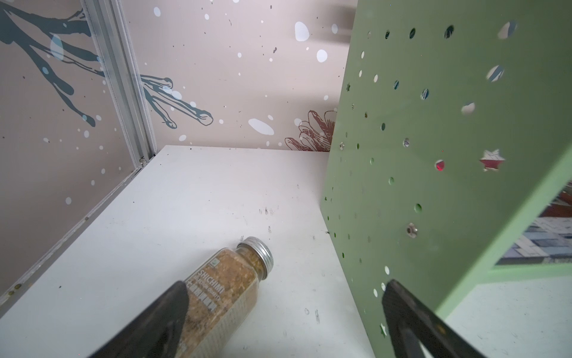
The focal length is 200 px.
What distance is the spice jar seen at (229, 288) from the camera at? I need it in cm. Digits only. 16.5
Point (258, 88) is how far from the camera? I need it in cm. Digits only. 45.3
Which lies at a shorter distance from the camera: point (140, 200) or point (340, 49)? point (140, 200)
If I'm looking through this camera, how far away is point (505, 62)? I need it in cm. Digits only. 8.3
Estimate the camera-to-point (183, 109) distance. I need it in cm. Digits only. 45.8
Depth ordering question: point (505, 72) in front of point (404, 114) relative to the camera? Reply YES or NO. YES
